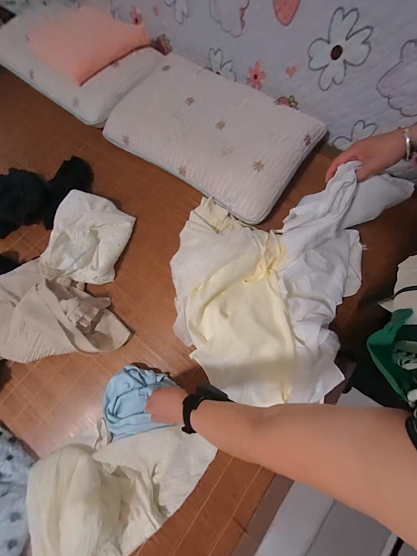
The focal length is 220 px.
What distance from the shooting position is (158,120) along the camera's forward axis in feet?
2.409

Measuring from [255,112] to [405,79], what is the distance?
15.42 inches

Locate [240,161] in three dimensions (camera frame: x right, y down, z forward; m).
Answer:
(0.098, -0.350, 0.666)

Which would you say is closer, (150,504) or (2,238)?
(150,504)

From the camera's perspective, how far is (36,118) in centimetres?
79.4

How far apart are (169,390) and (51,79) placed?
3.603 feet

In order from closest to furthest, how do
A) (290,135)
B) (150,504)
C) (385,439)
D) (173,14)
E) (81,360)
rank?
(385,439)
(150,504)
(81,360)
(290,135)
(173,14)

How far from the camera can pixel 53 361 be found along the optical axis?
600 millimetres

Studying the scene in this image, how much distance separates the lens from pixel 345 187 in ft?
1.396

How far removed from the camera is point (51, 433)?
0.550 meters

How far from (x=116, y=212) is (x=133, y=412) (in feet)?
1.870

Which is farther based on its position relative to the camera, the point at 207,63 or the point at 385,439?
the point at 207,63

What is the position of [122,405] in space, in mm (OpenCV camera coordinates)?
(-210, 310, 537)

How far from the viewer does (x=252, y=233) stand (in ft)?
2.005

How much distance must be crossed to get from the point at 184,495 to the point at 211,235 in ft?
2.087

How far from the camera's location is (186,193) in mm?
740

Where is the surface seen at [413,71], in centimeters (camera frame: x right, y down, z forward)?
(52.2, -52.8, 56.3)

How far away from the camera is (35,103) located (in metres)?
0.799

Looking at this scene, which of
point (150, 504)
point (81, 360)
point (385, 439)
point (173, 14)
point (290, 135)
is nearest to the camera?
point (385, 439)

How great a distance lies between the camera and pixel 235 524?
493 millimetres

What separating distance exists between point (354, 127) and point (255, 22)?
448 millimetres

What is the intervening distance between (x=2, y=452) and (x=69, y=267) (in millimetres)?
457

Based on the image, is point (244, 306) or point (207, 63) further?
point (207, 63)
